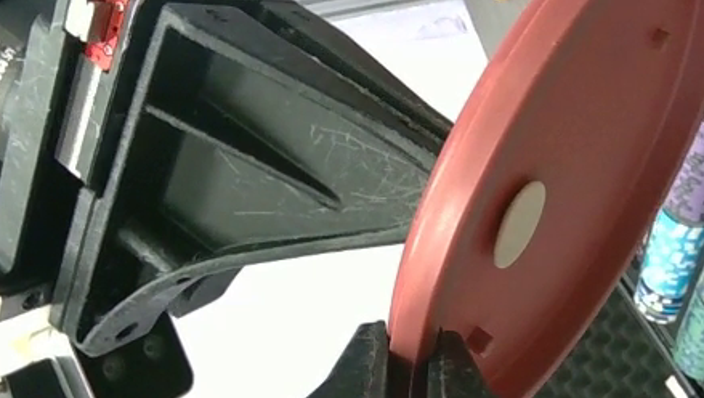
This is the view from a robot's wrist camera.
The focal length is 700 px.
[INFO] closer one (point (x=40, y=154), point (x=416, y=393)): point (x=416, y=393)
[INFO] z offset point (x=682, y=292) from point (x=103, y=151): 27.2 cm
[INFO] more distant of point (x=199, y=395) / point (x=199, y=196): point (x=199, y=395)
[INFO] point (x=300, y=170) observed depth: 16.1 cm
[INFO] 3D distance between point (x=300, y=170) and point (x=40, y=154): 6.2 cm
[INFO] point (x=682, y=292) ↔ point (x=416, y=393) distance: 39.9 cm
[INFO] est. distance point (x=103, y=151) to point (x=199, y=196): 2.4 cm
